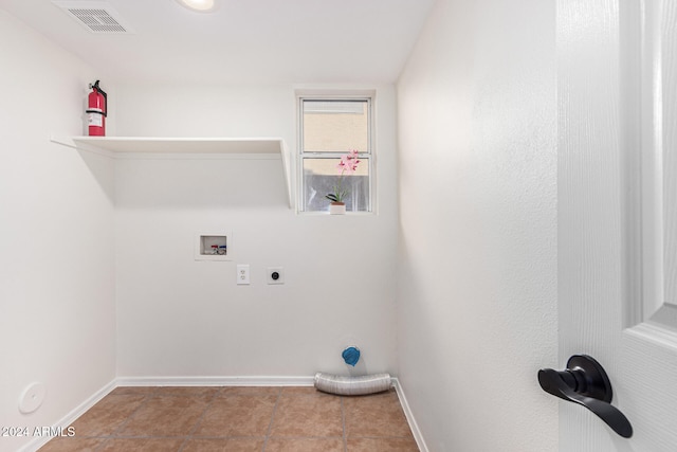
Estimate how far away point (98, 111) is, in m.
2.07
